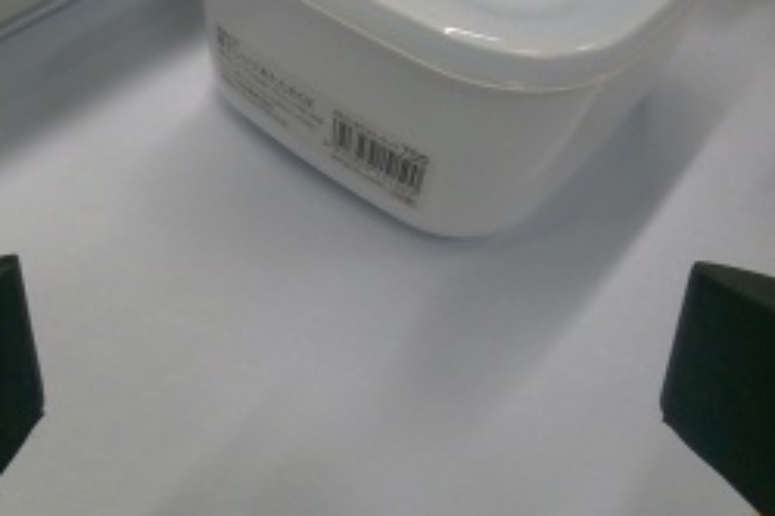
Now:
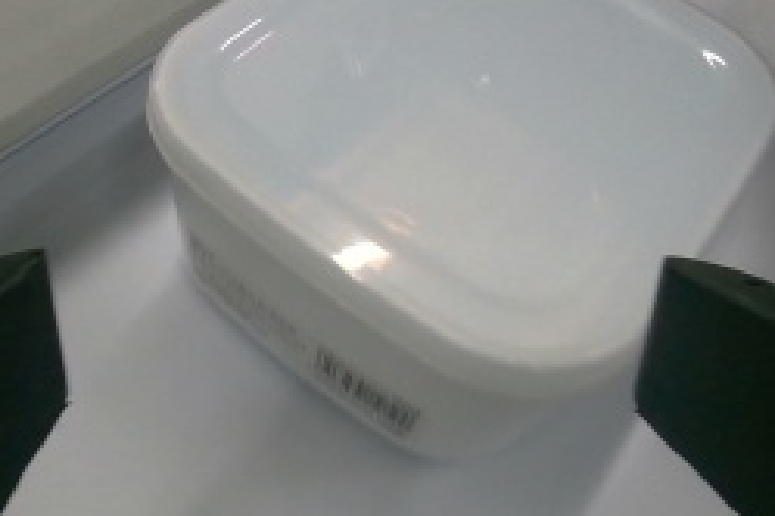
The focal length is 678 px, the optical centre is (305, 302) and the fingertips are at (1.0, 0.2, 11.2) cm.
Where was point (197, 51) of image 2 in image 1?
out of view
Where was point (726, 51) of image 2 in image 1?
out of view
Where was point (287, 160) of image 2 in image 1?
out of view
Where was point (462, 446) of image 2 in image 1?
[484, 206]
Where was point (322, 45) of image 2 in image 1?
out of view
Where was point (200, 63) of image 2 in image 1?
out of view
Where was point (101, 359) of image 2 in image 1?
[131, 189]
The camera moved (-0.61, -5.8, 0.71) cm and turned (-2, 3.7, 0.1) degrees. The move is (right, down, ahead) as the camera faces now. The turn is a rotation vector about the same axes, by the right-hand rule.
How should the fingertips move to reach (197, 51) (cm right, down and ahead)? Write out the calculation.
Match in image 1: out of view, so can't triangulate
Depth by eye: about 14.4 cm
Right of the camera = (x - centre x) * depth / focal length = (197 - 305) * 14.4 / 678 = -2.3 cm
Down from the camera = (y - centre y) * depth / focal length = (51 - 302) * 14.4 / 678 = -5.3 cm
From the fingertips = (right, down, depth) - fingertips = (-2.3, -5.3, 14.4) - (1.0, 0.2, 11.2) = (-3.3, -5.5, 3.2) cm
If I closed now, would that point be between the fingertips? no
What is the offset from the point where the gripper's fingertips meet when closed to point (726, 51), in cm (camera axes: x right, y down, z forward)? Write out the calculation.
Match in image 1: out of view, so can't triangulate
Depth by eye: about 15.7 cm
Right of the camera: about 9.9 cm
Down from the camera: about -5.9 cm
From the fingertips = (right, down, depth) - fingertips = (9.9, -5.9, 15.7) - (1.0, 0.2, 11.2) = (8.9, -6.1, 4.5) cm
If I closed now, would that point be between the fingertips? no
